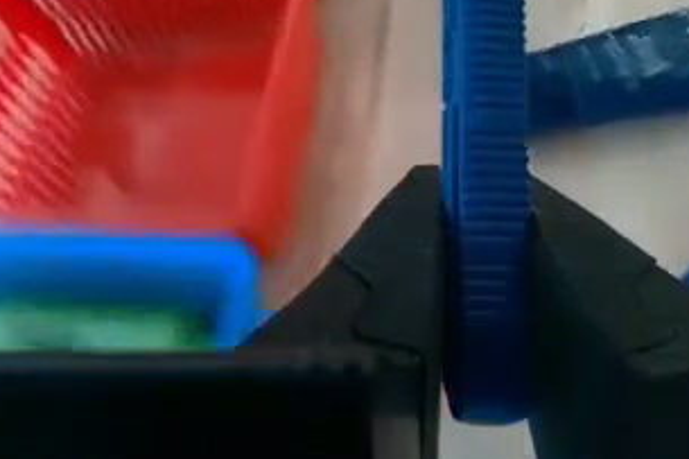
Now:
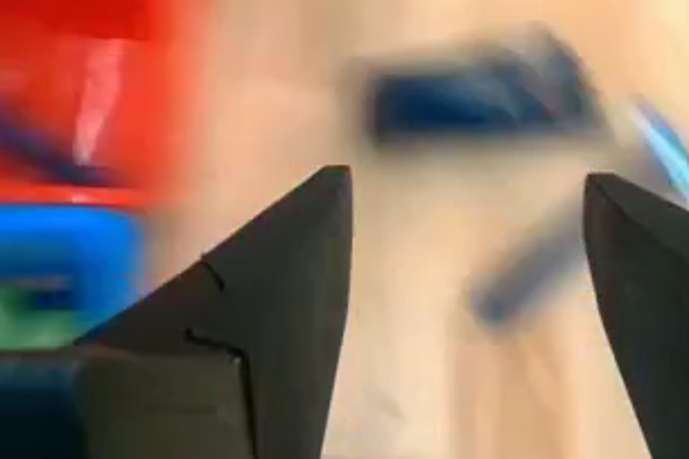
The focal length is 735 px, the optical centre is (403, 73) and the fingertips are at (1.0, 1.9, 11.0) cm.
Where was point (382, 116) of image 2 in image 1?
[543, 113]
